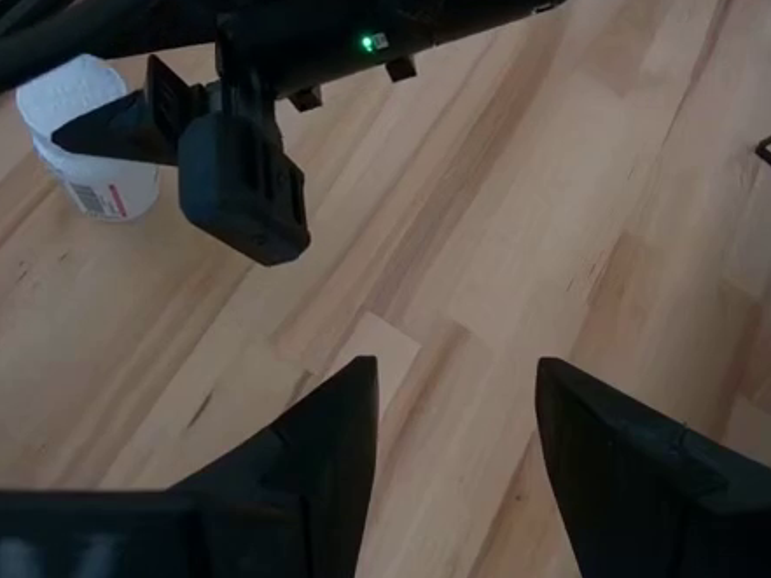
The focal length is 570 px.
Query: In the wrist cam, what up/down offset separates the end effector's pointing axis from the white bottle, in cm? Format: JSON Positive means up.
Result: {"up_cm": 0.8}
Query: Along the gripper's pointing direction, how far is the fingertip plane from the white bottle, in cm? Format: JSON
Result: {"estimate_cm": 18.9}
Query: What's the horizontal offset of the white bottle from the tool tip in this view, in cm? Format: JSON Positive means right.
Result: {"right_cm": -16.6}
